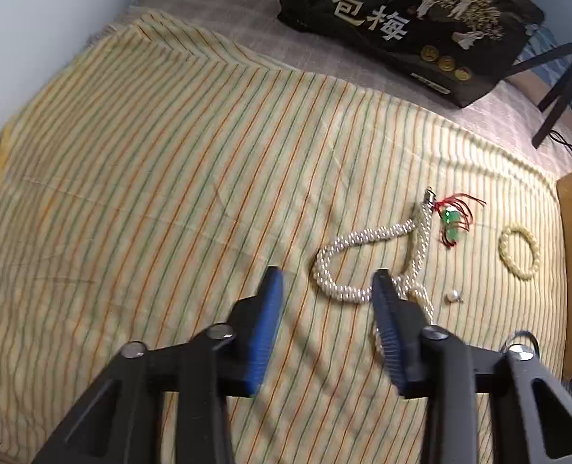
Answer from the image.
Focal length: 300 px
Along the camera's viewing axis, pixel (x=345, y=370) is 16.9 cm out.
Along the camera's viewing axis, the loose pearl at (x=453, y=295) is 19.3 cm out.
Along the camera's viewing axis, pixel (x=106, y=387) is 5.9 cm out.
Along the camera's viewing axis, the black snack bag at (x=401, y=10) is 19.4 cm out.
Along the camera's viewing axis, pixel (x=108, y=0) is 19.4 cm out.
